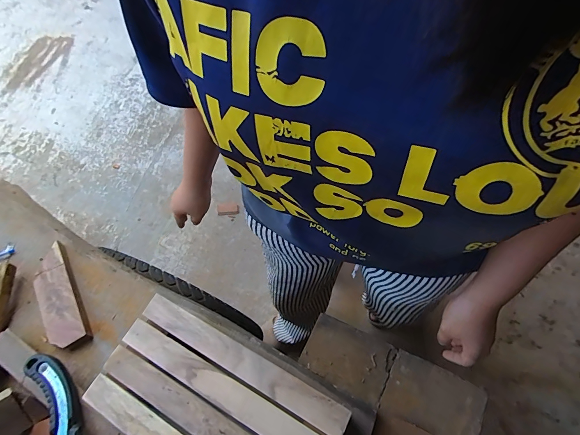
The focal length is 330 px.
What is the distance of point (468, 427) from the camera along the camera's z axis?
494 millimetres

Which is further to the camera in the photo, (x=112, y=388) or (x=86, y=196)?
(x=86, y=196)

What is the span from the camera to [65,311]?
58.8cm

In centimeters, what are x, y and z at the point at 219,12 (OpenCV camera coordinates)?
(-3.6, -10.5, 16.7)

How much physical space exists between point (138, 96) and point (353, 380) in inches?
75.48

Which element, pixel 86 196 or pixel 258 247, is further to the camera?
pixel 86 196

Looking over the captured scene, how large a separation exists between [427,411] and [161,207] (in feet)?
4.349

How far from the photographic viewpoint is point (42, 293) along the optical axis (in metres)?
0.610

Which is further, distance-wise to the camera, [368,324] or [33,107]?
[33,107]

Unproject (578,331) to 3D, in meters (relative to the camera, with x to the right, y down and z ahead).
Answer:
(1.025, 0.405, 1.157)

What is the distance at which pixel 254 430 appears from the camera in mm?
386

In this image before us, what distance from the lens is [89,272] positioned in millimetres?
644

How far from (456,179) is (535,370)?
1.312 meters

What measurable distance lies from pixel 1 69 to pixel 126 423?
2.637 metres

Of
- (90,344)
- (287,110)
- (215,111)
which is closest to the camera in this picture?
(287,110)

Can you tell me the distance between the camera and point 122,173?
1.612m

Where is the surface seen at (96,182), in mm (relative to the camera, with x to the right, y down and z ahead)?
(-946, -173, 1590)

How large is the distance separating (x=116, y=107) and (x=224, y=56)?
77.79 inches

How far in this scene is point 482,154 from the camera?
156 millimetres

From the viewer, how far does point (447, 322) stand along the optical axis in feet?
1.474

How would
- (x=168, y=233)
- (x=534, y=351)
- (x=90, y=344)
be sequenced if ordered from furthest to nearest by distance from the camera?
(x=168, y=233) → (x=534, y=351) → (x=90, y=344)

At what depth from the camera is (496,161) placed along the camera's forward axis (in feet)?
0.511

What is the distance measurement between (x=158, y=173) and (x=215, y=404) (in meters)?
1.394
